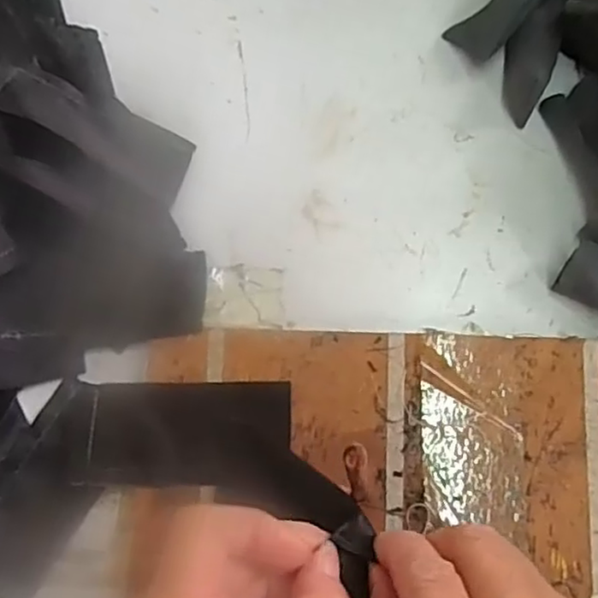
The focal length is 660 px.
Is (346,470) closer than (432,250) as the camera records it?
Yes

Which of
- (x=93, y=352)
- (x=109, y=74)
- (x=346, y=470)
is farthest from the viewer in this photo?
(x=109, y=74)

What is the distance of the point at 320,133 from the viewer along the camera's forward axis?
418 millimetres

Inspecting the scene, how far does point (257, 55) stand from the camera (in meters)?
0.440

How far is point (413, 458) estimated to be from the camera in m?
0.345

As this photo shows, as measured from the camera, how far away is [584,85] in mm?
394

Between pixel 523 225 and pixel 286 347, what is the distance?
16.2cm

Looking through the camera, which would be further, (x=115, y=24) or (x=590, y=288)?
(x=115, y=24)

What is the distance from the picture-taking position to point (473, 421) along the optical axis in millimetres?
349

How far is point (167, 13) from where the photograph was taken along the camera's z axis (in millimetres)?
451

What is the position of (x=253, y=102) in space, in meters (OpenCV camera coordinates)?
(-0.028, -0.125, 0.429)

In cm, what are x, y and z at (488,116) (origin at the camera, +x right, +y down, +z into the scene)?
(12.1, -11.5, 41.4)

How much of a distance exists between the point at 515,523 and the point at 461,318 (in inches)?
4.58

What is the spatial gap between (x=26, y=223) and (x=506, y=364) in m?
0.270

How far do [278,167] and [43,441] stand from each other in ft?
0.692

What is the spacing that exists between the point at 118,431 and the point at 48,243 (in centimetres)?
10.9

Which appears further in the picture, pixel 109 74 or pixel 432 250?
pixel 109 74

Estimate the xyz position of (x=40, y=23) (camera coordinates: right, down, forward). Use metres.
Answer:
(-0.160, -0.171, 0.428)

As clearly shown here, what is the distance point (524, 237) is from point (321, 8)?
8.17 inches

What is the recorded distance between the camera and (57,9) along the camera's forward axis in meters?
0.438

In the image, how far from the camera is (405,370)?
0.358m

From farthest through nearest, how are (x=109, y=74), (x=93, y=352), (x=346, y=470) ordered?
(x=109, y=74)
(x=93, y=352)
(x=346, y=470)

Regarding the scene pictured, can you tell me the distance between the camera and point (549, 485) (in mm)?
335
